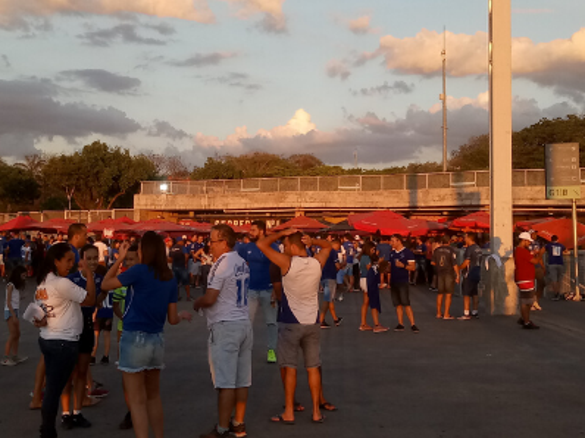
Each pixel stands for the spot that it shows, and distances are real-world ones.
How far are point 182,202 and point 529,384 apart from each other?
150ft

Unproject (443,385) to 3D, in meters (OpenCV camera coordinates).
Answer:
(1.84, 2.04, 9.75)

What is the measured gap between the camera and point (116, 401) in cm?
902

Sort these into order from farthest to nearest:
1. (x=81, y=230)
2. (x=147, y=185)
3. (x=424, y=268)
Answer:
(x=147, y=185), (x=424, y=268), (x=81, y=230)

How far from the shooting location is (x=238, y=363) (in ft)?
23.7

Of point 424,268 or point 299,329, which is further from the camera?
point 424,268

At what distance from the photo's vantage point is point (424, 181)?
155ft

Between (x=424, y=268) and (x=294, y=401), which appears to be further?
(x=424, y=268)

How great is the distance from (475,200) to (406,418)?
38.7m

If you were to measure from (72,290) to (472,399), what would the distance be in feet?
15.4

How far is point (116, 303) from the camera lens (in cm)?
1075

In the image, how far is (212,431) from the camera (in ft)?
23.5

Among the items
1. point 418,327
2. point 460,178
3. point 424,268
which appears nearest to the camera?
point 418,327

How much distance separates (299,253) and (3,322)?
1079 centimetres

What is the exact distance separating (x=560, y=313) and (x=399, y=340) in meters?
6.63

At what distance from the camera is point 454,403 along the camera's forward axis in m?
8.71

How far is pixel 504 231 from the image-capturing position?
20736 millimetres

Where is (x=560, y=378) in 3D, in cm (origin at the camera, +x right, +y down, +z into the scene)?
(345, 205, 1029)

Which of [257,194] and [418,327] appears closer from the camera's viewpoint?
[418,327]

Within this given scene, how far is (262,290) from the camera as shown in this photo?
36.4 feet

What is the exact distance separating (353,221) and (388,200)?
17911mm

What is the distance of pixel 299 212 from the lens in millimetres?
50680

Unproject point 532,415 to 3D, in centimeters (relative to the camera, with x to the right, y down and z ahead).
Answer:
(244, 200, 814)
